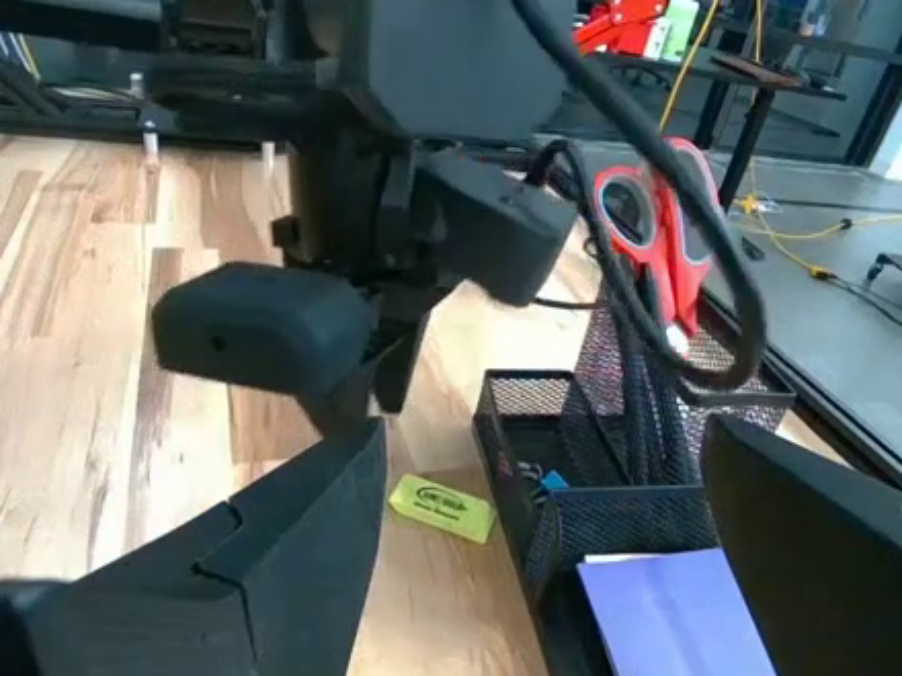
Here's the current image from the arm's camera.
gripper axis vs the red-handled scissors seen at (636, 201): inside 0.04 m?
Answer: no
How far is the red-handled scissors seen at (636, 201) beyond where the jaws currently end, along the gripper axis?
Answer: 20.1 cm
